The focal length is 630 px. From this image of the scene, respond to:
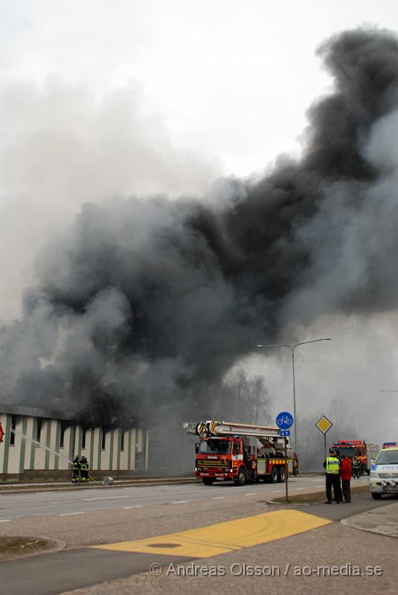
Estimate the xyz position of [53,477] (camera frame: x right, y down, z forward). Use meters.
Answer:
(-8.71, 10.78, 37.75)

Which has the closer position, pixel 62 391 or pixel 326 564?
pixel 326 564

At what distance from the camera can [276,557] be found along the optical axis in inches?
329

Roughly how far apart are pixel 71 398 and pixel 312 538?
39062 mm

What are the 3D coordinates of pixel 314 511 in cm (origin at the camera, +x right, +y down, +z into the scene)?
(276, 512, 1505)

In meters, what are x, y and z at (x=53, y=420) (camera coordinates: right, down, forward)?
(-10.21, 8.63, 44.06)

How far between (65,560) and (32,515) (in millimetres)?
6471

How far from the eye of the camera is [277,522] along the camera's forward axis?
12609 millimetres

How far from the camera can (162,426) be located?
54.7 meters

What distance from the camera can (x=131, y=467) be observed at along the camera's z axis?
5128 cm

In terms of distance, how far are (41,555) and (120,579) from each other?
2077 millimetres

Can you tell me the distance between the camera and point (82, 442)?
46.8m

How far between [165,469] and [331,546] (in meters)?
48.3

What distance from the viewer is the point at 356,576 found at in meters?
7.19

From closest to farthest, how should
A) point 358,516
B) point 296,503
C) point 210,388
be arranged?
point 358,516, point 296,503, point 210,388

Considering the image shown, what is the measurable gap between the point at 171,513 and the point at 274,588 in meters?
8.57

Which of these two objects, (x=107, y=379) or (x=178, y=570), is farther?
(x=107, y=379)

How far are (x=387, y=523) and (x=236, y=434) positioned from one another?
1839 centimetres

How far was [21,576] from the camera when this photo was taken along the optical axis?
709cm

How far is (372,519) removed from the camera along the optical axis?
43.2 ft

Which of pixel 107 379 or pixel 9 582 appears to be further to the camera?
pixel 107 379

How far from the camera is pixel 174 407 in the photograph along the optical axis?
175ft

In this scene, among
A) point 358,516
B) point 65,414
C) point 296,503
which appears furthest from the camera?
point 65,414
